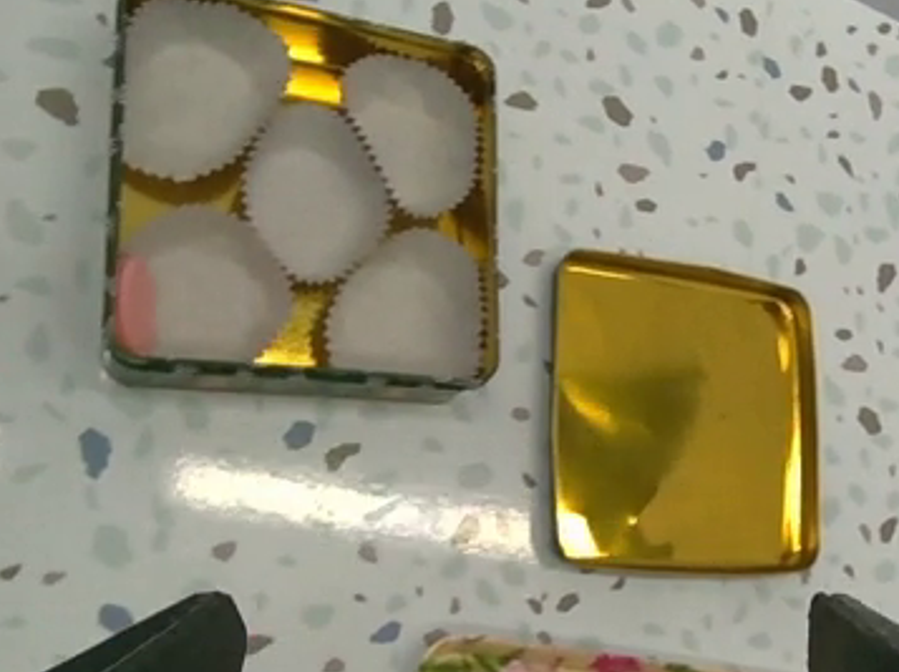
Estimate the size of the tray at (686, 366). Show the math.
Real size ≈ 17.7 cm
Edges: (684, 265), (684, 570)
Size in the image = 570 − 265 = 305 px
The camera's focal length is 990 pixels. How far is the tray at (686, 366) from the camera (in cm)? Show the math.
Depth = focal length × real size / size in the image = 990 × 17.7 / 305 = 57.5 cm
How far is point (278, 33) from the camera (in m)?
0.453
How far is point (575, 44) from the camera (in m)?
0.571
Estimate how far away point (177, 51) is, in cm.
43.6
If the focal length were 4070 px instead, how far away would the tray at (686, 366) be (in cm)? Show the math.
Depth = focal length × real size / size in the image = 4070 × 17.7 / 305 = 236.2 cm
